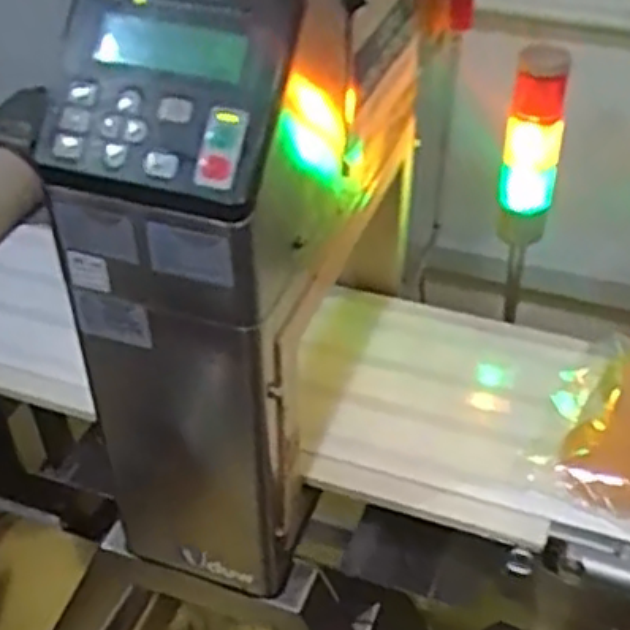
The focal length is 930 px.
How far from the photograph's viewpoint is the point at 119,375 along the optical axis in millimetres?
737

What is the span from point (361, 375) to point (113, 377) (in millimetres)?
294

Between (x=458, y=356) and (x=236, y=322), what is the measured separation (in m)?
0.447

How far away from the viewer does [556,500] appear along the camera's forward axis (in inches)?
31.90

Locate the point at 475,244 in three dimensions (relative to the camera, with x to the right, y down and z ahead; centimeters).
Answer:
(24.9, -10.9, 144.3)

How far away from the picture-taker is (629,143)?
1.610 meters

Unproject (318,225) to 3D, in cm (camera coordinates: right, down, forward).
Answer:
(0.3, -6.8, 70.5)

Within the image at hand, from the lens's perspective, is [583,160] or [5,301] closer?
[5,301]

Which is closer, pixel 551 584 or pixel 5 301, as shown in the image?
pixel 5 301

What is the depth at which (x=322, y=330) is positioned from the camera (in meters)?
0.958

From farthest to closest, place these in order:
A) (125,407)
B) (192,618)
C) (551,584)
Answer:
1. (192,618)
2. (551,584)
3. (125,407)

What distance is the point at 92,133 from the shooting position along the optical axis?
612 millimetres

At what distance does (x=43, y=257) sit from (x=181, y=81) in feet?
1.927

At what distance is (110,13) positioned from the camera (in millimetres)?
615

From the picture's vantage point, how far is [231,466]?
77.5 centimetres

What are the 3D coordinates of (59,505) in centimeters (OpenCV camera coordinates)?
(-29.0, 21.6, 104.9)

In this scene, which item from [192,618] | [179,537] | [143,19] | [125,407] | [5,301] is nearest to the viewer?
[143,19]

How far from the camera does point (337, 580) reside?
0.962 m

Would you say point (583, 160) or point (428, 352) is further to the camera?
point (583, 160)

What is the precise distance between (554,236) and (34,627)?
1140mm

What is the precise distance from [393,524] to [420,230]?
420mm

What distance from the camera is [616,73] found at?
5.004 ft

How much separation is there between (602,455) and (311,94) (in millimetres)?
427
